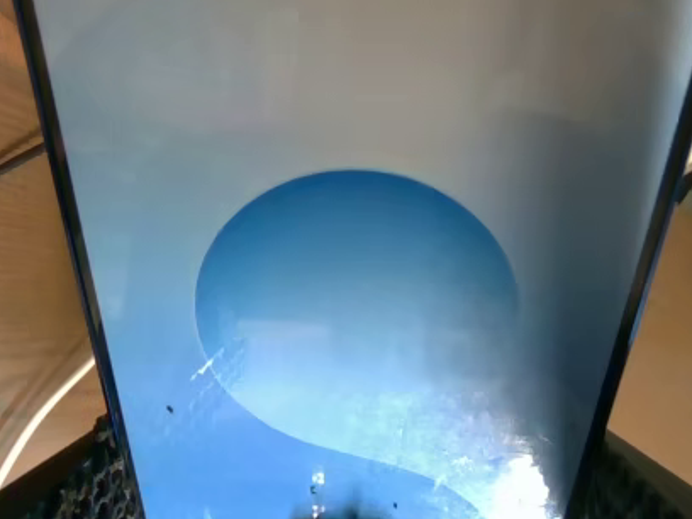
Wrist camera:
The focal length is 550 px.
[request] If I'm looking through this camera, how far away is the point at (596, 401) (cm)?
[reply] Roughly 8.1 cm from the viewpoint.
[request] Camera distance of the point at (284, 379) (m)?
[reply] 0.083 m or so.
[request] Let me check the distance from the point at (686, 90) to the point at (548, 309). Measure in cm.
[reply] Approximately 3.2 cm.
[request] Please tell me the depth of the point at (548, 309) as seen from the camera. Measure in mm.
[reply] Close to 76 mm.
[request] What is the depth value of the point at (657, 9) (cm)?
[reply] Roughly 6.1 cm from the viewpoint.
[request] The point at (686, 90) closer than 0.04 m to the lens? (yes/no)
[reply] no
